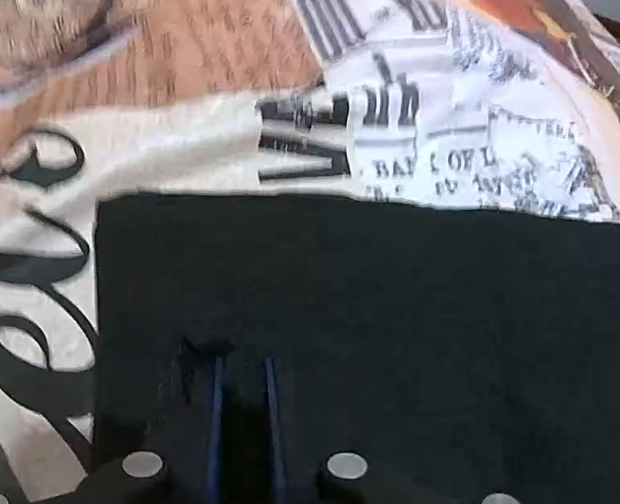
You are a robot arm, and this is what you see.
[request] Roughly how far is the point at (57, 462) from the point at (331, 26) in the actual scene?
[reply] 25.7 centimetres
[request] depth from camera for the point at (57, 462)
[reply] 13.4 centimetres
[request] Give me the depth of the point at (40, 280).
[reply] 17.0 centimetres
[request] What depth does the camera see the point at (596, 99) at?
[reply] 24.9 centimetres
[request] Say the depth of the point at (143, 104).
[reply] 23.5 centimetres
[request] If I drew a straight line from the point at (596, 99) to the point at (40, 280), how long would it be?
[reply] 30.1 centimetres
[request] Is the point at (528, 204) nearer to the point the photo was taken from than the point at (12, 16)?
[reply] Yes
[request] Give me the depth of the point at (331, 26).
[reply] 26.8 centimetres
